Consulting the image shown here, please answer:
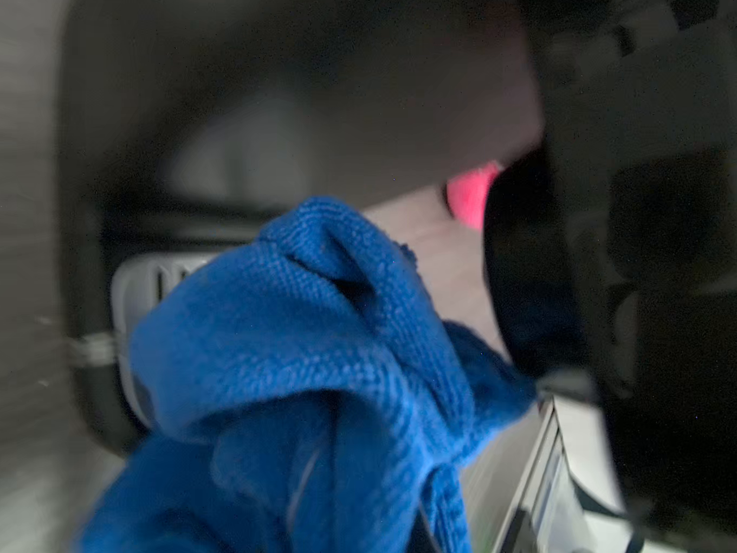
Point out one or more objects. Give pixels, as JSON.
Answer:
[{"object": "black machine", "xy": [259, 74]}, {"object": "blue cloth", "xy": [292, 355]}, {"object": "grey drip tray", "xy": [141, 294]}]

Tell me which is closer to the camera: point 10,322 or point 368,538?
point 368,538

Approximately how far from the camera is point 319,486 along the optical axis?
0.065m

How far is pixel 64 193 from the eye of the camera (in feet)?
0.406

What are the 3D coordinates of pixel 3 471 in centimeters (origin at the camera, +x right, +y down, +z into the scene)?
(-11.3, 5.6, 10.8)

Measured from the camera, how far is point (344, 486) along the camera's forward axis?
6.5 cm

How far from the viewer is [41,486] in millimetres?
115

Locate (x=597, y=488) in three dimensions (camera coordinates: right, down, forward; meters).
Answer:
(0.352, 0.306, 0.626)

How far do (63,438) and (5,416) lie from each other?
1.8 cm

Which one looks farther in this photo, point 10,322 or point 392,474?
point 10,322

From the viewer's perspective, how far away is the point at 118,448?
0.132m

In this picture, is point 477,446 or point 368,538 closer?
point 368,538

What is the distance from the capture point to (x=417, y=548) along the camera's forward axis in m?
0.065

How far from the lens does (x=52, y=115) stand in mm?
122

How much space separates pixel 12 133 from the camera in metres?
0.113

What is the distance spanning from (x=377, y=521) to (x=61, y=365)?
124mm

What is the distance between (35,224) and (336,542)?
0.136m
